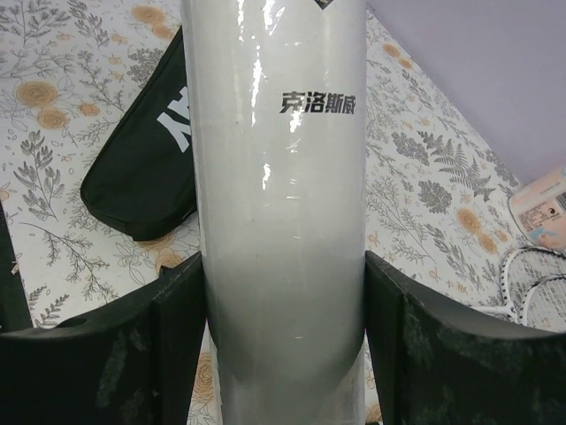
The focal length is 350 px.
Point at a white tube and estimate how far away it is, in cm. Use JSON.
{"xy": [276, 66], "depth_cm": 9.0}
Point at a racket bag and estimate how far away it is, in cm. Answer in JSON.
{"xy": [138, 185], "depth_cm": 35.3}
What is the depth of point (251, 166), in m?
0.096
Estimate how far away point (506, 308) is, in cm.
42.4
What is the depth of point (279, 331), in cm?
10.5
